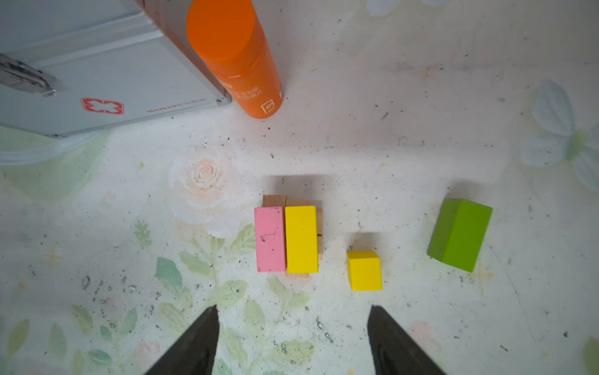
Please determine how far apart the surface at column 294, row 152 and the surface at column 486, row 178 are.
208 mm.
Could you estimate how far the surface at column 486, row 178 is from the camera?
222 mm.
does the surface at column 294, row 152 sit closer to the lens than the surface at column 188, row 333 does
No.
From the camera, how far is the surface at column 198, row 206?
261 mm.
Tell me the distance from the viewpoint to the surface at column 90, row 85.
186 mm.
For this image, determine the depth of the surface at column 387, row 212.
234 mm.
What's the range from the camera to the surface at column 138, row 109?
238 mm.
